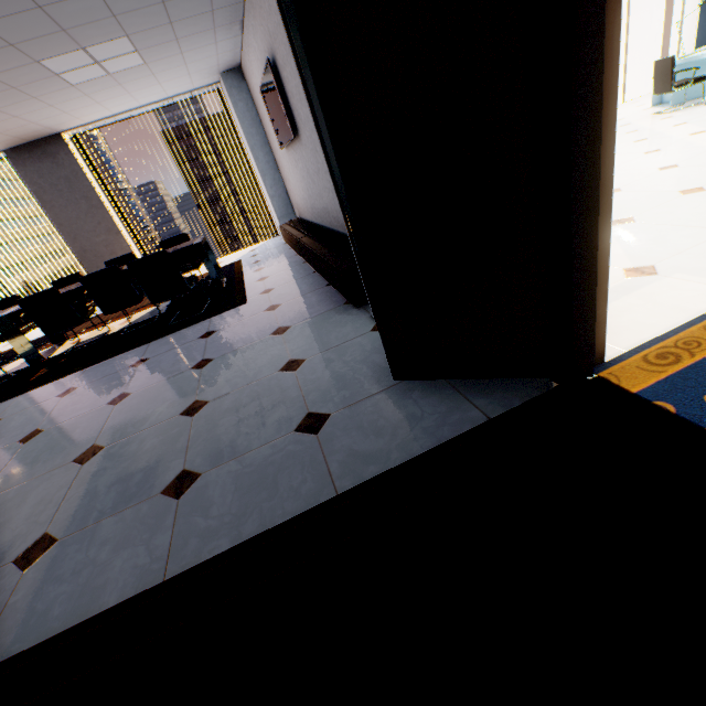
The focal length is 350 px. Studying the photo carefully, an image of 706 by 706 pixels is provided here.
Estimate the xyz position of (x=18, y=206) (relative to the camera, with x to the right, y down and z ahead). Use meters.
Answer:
(-62.48, -27.28, 65.88)

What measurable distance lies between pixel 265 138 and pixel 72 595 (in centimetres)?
749

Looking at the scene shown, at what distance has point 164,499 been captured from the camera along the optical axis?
180 centimetres

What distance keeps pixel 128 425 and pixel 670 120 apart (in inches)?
348

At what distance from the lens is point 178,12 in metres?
3.88

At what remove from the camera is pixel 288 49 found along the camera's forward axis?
3393 mm

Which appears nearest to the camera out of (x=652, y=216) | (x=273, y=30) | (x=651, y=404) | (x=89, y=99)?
(x=651, y=404)

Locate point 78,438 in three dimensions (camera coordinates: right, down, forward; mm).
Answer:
(-2069, 645, 2664)

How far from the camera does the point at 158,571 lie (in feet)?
4.71

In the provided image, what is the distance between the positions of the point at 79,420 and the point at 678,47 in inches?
622

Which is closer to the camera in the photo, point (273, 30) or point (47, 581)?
point (47, 581)

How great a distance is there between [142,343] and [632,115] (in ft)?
34.1

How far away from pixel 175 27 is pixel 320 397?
4.96 meters

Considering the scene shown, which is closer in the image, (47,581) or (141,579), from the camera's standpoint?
(141,579)

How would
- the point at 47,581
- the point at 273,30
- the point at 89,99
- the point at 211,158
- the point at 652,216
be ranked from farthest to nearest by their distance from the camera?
the point at 211,158
the point at 89,99
the point at 273,30
the point at 652,216
the point at 47,581

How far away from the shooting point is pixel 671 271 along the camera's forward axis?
2129 mm

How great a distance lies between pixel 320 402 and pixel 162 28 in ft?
16.2

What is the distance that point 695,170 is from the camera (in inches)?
137

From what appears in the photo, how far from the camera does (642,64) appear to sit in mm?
62062

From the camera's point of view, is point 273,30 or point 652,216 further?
point 273,30

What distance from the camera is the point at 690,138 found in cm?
456

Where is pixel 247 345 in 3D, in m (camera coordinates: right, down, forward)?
(-0.95, -0.06, 3.20)

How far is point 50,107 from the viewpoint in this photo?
202 inches
